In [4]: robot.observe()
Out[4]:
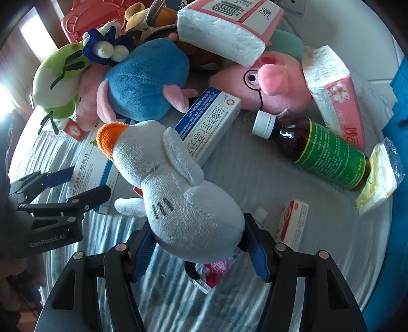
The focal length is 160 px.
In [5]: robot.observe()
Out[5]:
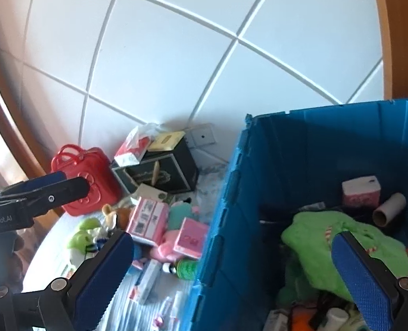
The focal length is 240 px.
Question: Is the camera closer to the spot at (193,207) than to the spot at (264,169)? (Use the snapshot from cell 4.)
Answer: yes

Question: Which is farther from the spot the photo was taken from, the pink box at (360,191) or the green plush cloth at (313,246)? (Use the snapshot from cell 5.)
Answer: the pink box

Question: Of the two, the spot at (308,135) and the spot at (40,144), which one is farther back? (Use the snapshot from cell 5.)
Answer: the spot at (40,144)

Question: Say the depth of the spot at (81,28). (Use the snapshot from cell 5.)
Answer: 26.7 inches

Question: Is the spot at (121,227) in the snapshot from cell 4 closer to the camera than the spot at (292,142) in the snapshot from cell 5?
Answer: yes

